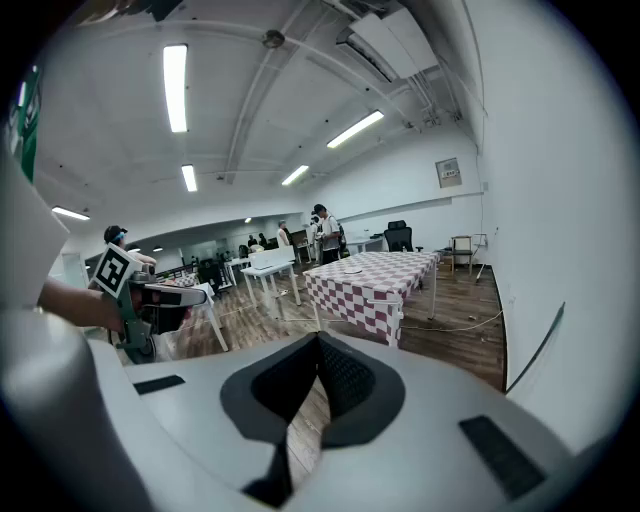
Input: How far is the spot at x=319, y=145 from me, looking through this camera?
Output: About 3.09 meters from the camera.
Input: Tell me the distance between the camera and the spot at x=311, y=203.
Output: It's roughly 5.58 meters from the lens.
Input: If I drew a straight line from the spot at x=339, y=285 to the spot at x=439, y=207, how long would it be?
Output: About 3.04 meters.
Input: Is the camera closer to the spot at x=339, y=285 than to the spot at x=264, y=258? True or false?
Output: True.
